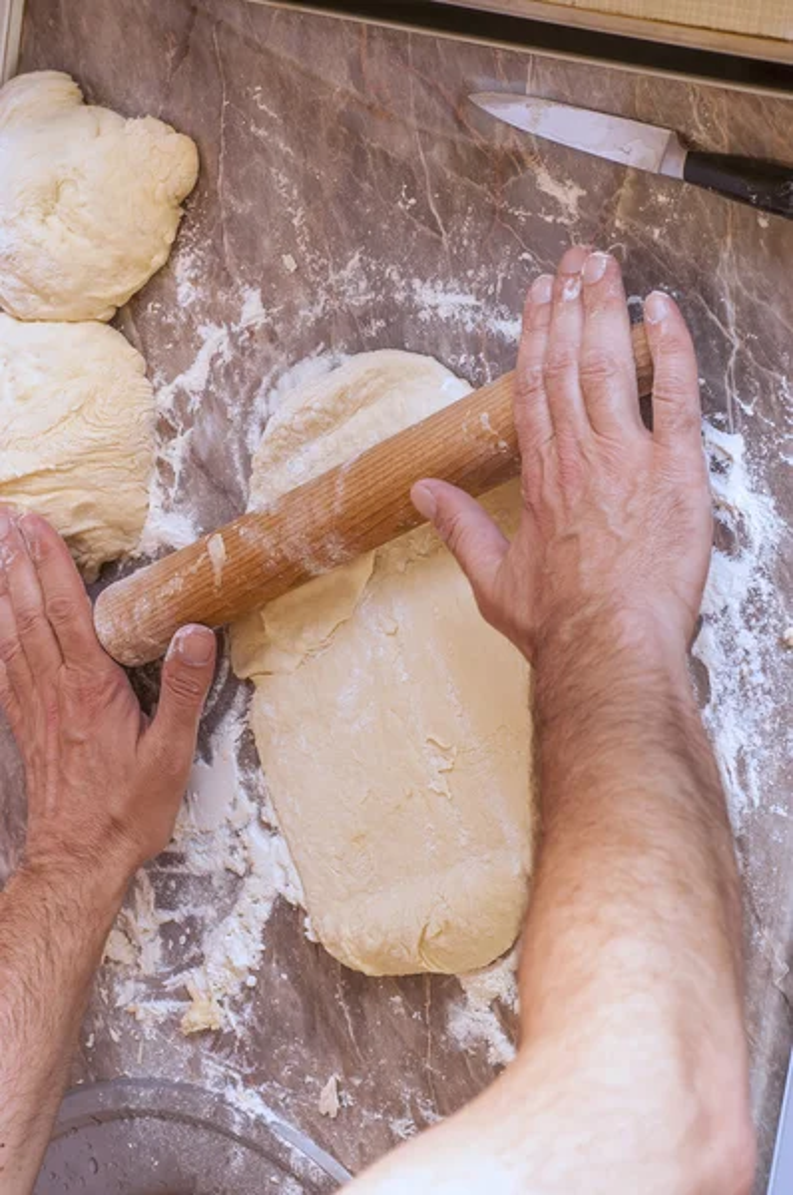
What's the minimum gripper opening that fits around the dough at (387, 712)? ~13.6cm
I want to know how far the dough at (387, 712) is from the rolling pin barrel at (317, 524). ~10.6cm
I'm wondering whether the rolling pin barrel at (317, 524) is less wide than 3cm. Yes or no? no
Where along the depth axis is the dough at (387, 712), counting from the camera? ~86.4cm
